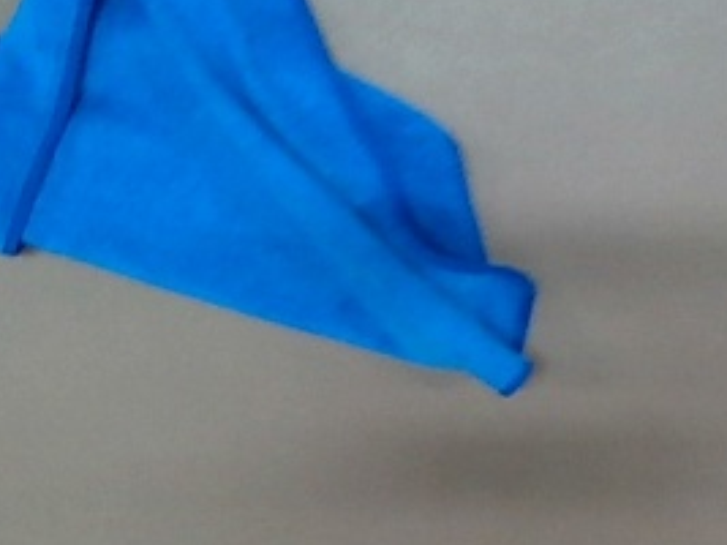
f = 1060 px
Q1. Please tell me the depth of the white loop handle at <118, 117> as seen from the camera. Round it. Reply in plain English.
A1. There isn't a white loop handle in this view.

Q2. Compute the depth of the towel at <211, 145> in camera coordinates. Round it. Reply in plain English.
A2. It's 48 cm away.

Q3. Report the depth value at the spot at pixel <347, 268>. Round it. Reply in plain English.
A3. Roughly 47 cm from the viewpoint.

